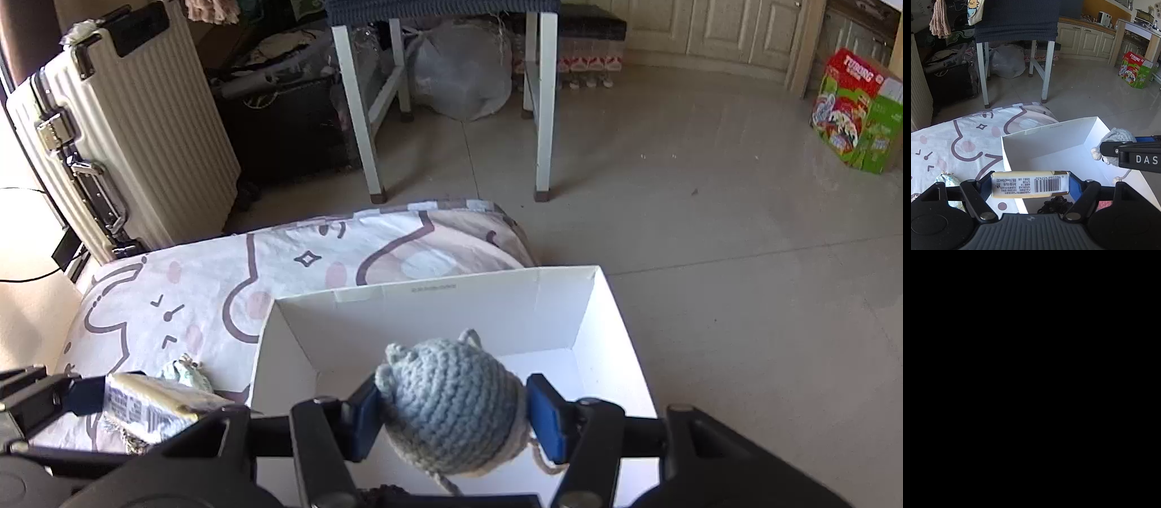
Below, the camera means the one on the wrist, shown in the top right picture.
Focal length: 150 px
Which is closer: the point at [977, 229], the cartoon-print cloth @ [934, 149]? The point at [977, 229].
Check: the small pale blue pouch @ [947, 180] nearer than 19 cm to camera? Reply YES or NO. NO.
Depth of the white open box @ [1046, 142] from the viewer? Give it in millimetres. 358 mm.
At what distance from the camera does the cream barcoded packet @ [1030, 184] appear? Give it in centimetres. 12.0 cm.
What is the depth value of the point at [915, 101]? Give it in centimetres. 45.2 cm.
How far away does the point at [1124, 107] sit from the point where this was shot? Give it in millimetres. 980 mm.
